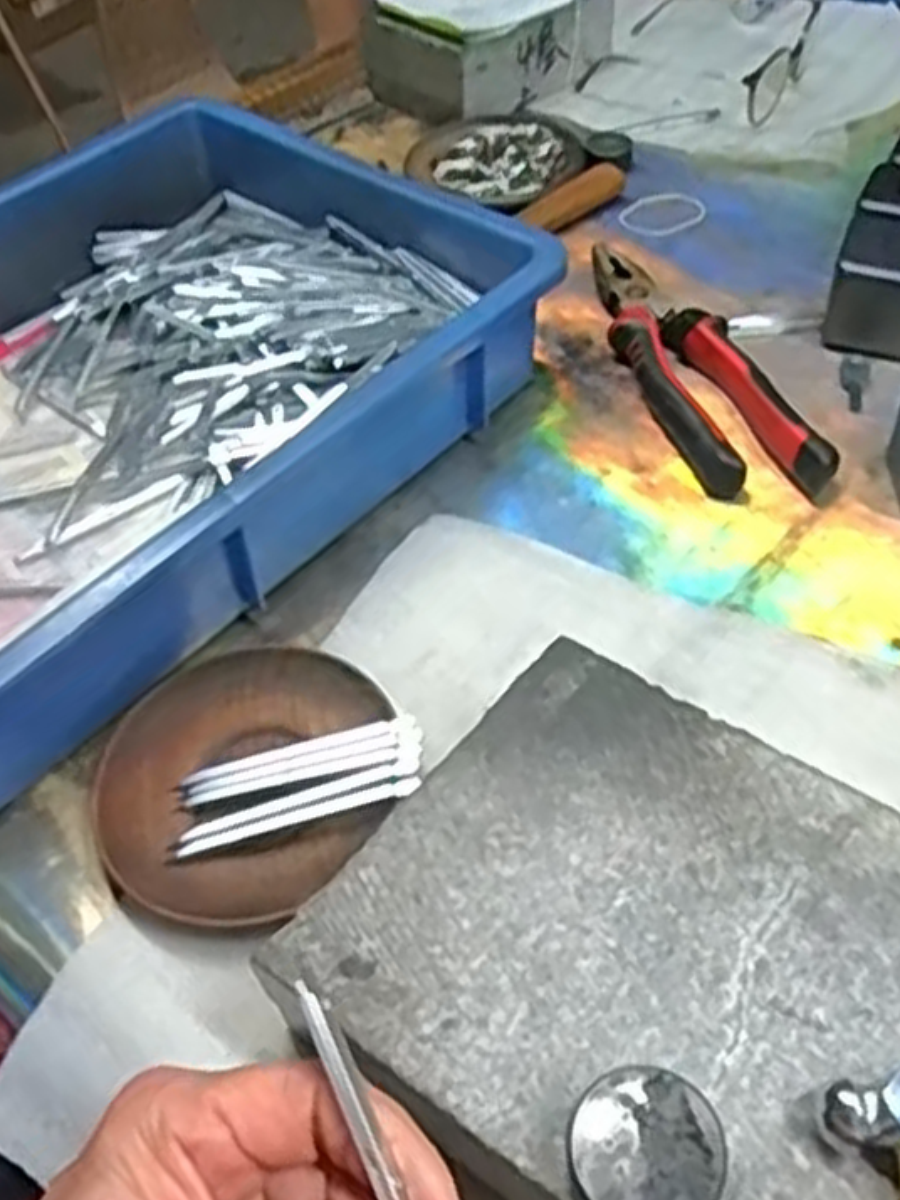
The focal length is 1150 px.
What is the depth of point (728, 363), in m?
0.572
